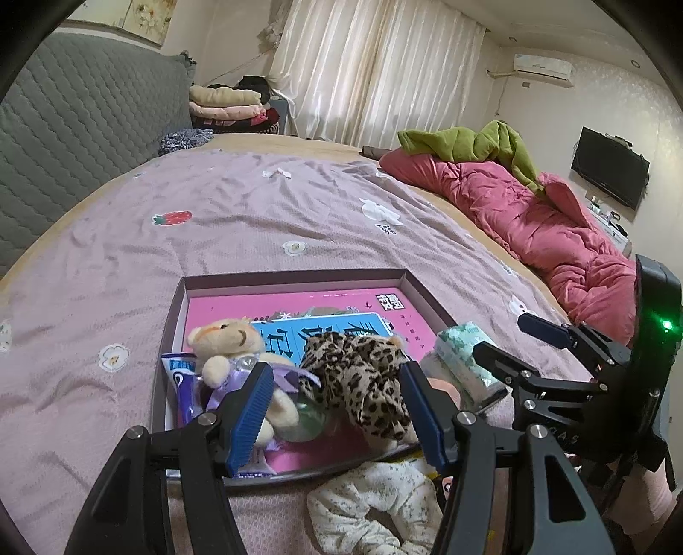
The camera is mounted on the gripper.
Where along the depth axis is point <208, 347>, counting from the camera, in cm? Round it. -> 16 cm
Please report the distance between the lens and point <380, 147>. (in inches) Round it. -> 96 in
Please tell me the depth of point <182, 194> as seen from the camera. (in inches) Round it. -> 18 in
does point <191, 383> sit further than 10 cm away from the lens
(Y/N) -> Y
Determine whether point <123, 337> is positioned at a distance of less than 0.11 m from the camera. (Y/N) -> N
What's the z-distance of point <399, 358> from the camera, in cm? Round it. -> 17 cm
